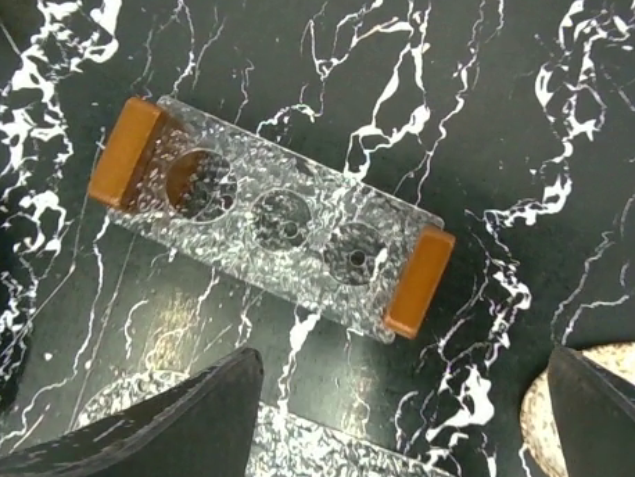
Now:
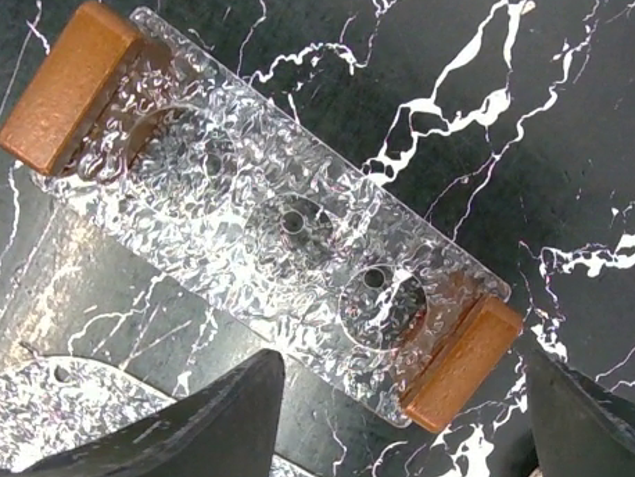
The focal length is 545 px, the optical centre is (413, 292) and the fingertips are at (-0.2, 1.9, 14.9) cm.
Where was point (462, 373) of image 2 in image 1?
[418, 284]
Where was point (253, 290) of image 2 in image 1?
[261, 260]
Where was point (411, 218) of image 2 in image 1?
[361, 187]
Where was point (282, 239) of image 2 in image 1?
[274, 220]
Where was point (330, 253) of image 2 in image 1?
[309, 222]
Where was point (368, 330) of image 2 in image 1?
[348, 273]
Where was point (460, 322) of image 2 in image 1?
[411, 251]
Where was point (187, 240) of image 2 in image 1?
[212, 237]
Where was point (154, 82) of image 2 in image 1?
[177, 138]
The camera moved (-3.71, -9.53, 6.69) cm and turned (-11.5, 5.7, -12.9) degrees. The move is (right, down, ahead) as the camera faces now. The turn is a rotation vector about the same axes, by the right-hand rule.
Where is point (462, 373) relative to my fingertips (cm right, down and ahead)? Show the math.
Same point in image 1: (418, 284)
Lens distortion: small
Without the rotation = (418, 284) rotated by (11.5, -5.7, 12.9) degrees = (378, 169)
Disparity in y = 169 - 373 = -204 px
Pixels from centre = 169 - 292 = -123 px
Depth = (focal length * move down - pixels from centre * move ahead) / disparity = (545 * (-9.53) - (-123) * 6.69) / (-204) = (-5193.85 - (-822.87)) / (-204) = -4370.98 / (-204) = 21.4 cm
Right of the camera = (x - centre x) * depth / focal length = (462 - 413) * 21.4 / 545 = 1.9 cm
Down from the camera = (y - centre y) * depth / focal length = (373 - 292) * 21.4 / 545 = 3.2 cm
From the fingertips = (right, down, depth) - fingertips = (1.9, 3.2, 21.4) - (-0.2, 1.9, 14.9) = (2.1, 1.3, 6.5) cm
Is that point where the fingertips would close? no
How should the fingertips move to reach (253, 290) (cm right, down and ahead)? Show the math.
Same point in image 1: (261, 260)
Lens distortion: small
Without the rotation = (261, 260) rotated by (11.5, -5.7, 12.9) degrees = (218, 103)
Disparity in y = 103 - 290 = -187 px
Pixels from centre = 103 - 292 = -189 px
Depth = (focal length * move down - pixels from centre * move ahead) / disparity = (545 * (-9.53) - (-189) * 6.69) / (-187) = (-5193.85 - (-1264.41)) / (-187) = -3929.44 / (-187) = 21.0 cm
Right of the camera = (x - centre x) * depth / focal length = (253 - 413) * 21.0 / 545 = -6.2 cm
Down from the camera = (y - centre y) * depth / focal length = (290 - 292) * 21.0 / 545 = -0.1 cm
From the fingertips = (right, down, depth) - fingertips = (-6.2, -0.1, 21.0) - (-0.2, 1.9, 14.9) = (-6.0, -2.0, 6.1) cm
Is that point where the fingertips would close? no
